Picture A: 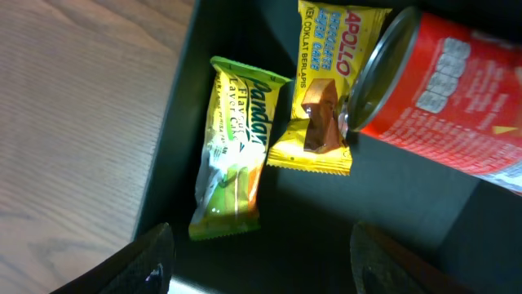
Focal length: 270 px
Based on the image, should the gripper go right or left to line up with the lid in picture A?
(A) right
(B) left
A
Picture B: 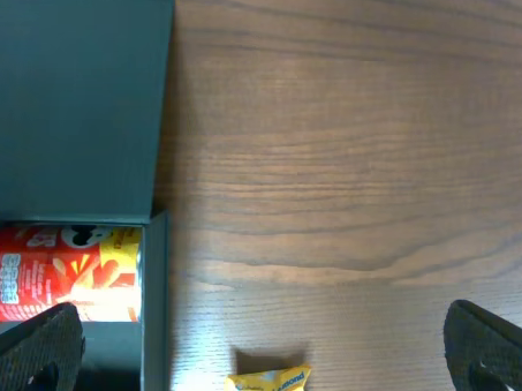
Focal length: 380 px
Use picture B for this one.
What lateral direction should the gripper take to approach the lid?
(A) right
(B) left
B
